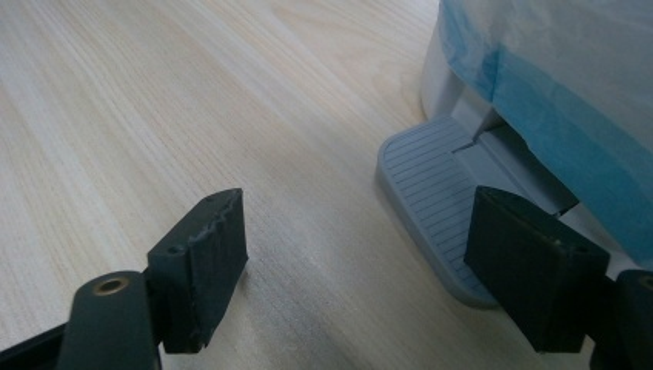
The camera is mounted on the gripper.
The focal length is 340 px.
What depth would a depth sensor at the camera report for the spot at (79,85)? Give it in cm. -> 15
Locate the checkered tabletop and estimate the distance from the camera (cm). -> Not in the image
